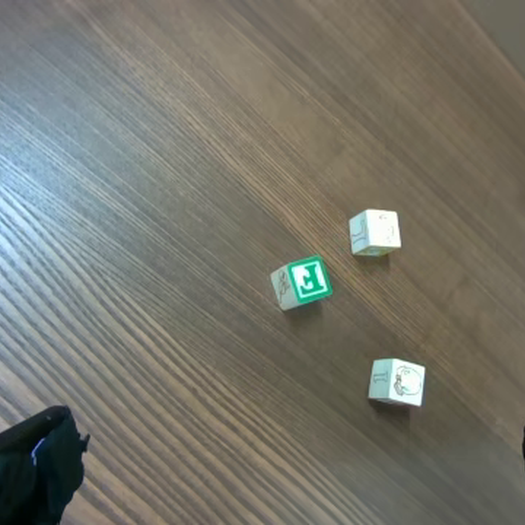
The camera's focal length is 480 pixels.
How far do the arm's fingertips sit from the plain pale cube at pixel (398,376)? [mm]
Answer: approx. 267 millimeters
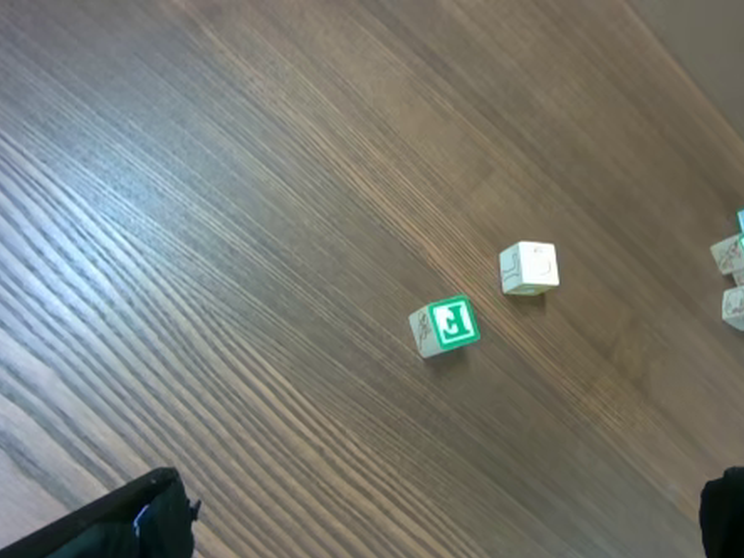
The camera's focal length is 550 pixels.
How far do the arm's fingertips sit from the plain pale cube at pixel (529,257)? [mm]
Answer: approx. 290 millimeters
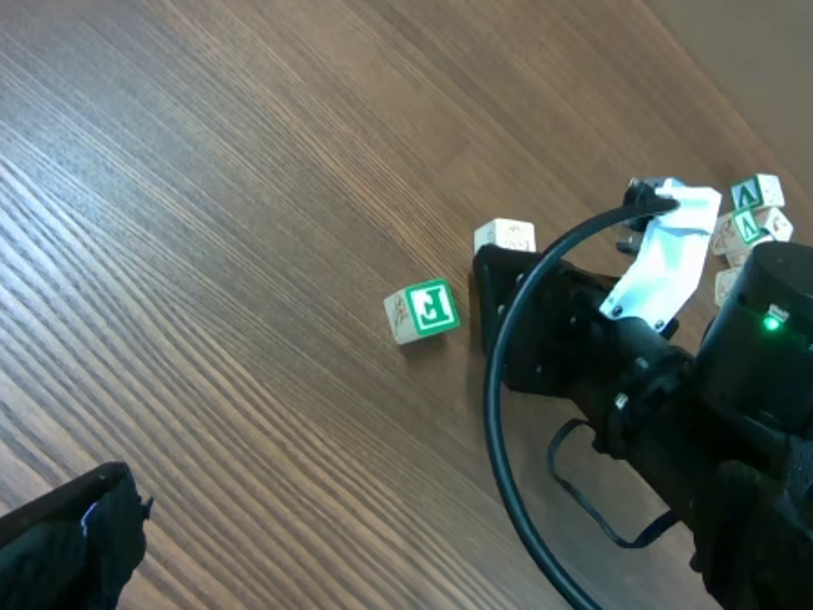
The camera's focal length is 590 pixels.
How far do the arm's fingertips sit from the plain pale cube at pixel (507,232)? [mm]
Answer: approx. 292 millimeters
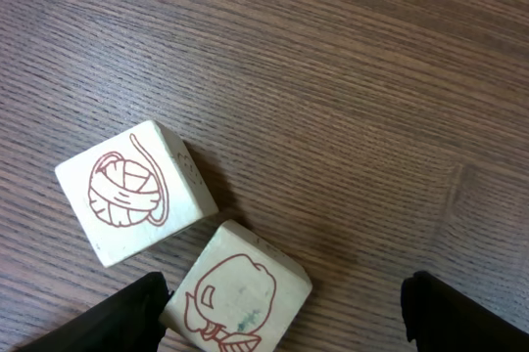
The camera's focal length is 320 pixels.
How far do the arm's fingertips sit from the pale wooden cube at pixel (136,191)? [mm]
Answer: approx. 51 millimeters
